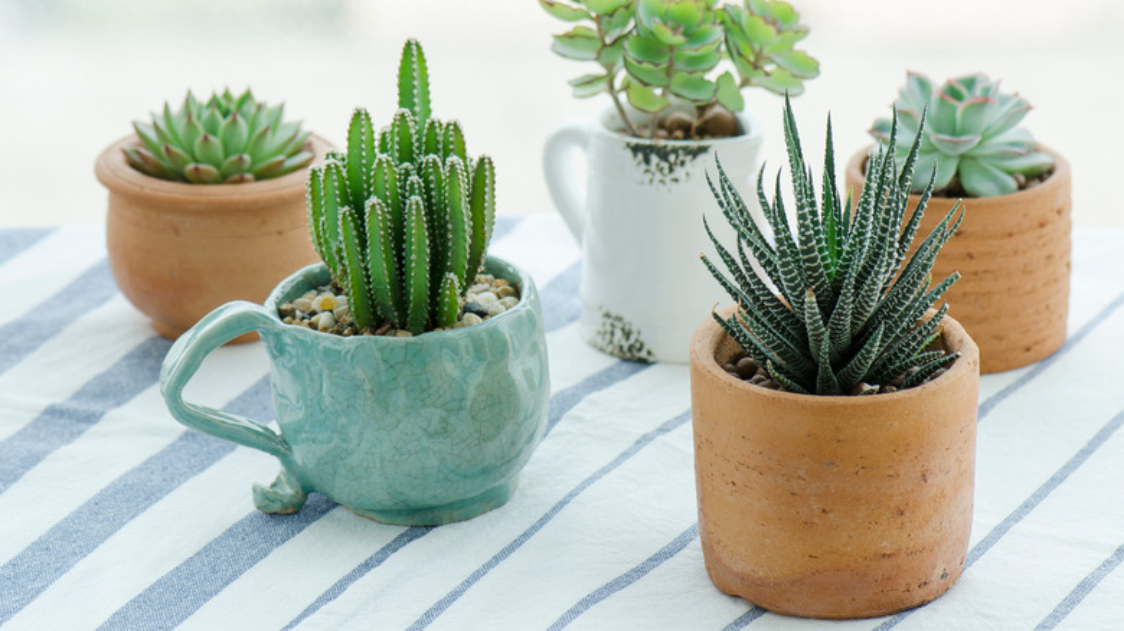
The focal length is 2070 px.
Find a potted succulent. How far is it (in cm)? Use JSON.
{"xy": [833, 405], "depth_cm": 60.7}
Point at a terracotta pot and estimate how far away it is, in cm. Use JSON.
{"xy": [832, 486], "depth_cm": 61.6}
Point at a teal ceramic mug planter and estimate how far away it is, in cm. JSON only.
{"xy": [382, 406], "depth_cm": 66.3}
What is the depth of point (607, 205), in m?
0.801
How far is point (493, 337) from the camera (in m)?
0.668
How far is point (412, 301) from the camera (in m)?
0.664
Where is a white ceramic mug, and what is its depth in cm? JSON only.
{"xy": [644, 229], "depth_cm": 79.4}
